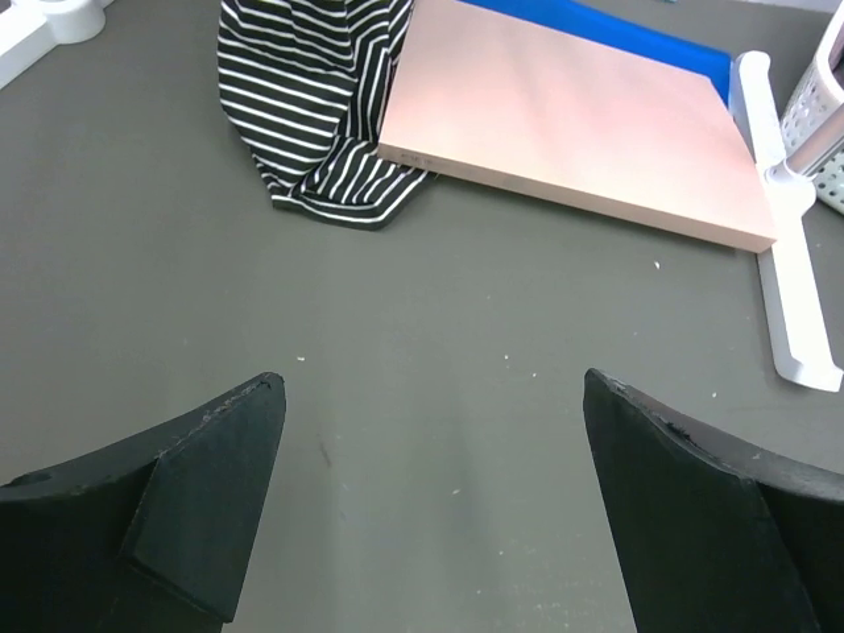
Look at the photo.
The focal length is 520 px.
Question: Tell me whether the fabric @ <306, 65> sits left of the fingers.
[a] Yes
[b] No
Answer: a

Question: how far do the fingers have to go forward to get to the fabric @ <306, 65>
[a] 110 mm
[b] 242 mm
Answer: b

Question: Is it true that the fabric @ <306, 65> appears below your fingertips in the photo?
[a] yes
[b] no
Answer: b

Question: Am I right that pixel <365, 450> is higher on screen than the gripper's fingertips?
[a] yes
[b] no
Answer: b

